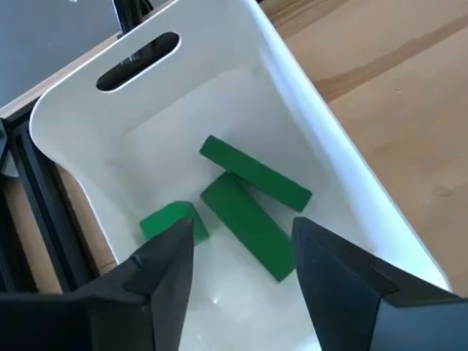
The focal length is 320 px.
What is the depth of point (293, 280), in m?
0.210
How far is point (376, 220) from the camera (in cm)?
16.6
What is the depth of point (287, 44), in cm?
23.3
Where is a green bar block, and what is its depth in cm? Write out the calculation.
Location: (268, 180)
Opposite edges: (203, 143), (306, 203)
Size in the image = sqrt((306 - 203)^2 + (203 - 143)^2) = 119 px
True size ≈ 7.7 cm
Distance from the camera = focal length * true size / size in the image = 320 * 7.7 / 119 = 20.7 cm
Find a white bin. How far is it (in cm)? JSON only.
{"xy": [227, 89], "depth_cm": 23.6}
